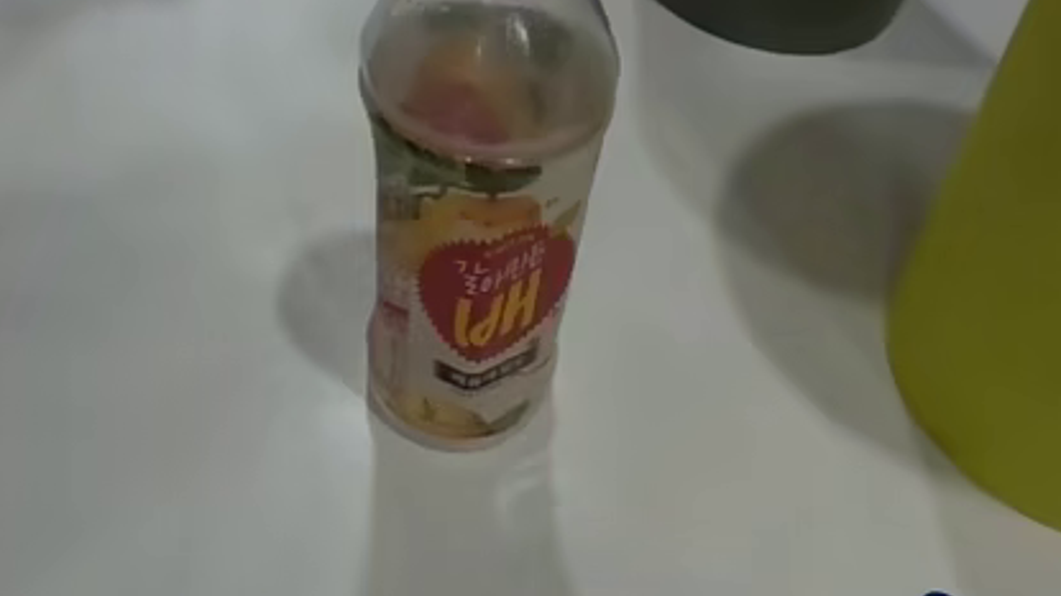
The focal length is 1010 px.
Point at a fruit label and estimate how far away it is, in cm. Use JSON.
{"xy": [471, 287], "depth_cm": 28.7}
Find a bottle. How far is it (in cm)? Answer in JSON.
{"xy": [489, 90], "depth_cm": 23.9}
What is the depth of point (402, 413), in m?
0.349
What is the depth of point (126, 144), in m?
0.425
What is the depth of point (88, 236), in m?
0.392
